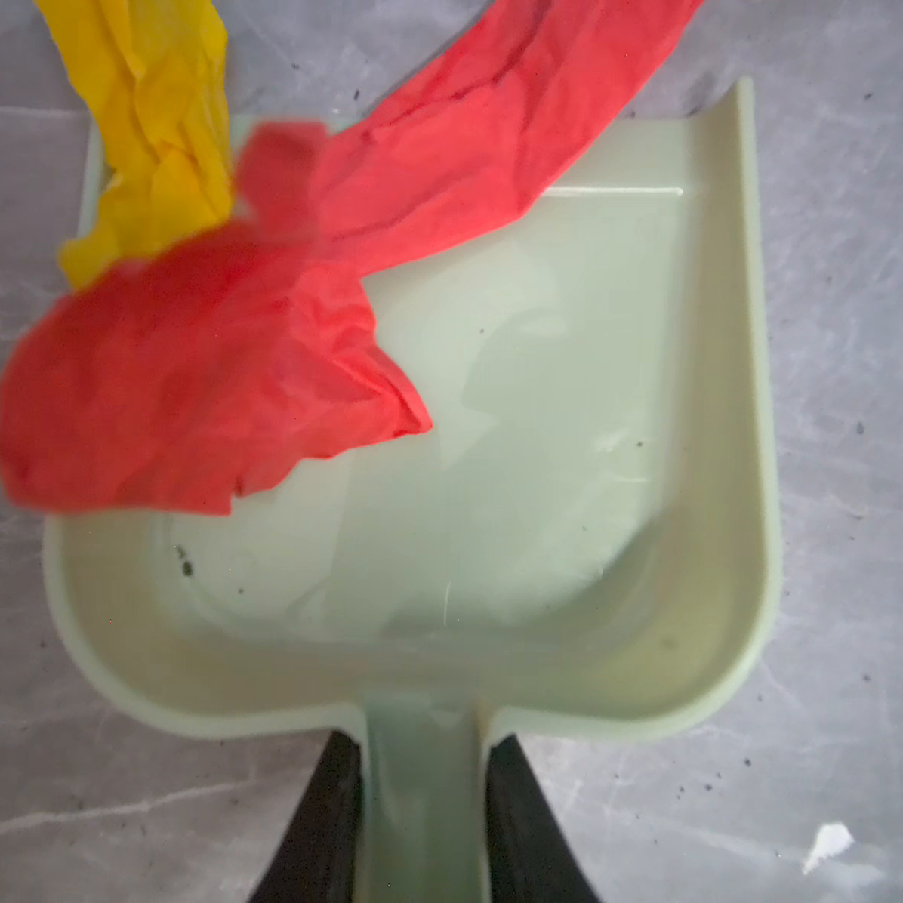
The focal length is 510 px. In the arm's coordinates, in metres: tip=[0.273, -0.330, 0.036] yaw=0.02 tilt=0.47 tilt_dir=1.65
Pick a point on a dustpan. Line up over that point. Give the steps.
Dustpan: at (508, 574)
Going straight down, the gripper lands at: (417, 736)
Error right in the picture ≈ 0.019 m
Error up in the picture ≈ 0.025 m
Picture right, in the arm's axes = (cos(yaw), sin(yaw)) = (cos(0.02), sin(0.02)) = (1.000, 0.020)
Picture up, in the arm's axes = (-sin(yaw), cos(yaw)) = (-0.020, 1.000)
Move = error right × picture right + error up × picture up = 0.019 × (1.000, 0.020) + 0.025 × (-0.020, 1.000) = (0.018, 0.025) m
Target = tip + move = (0.273, -0.330) + (0.018, 0.025) = (0.291, -0.305) m
Distance to move = √(0.018² + 0.025²) = 0.031 m
Lined up before the move (within 0.02 m)? 0.031 ≥ 0.02, so no
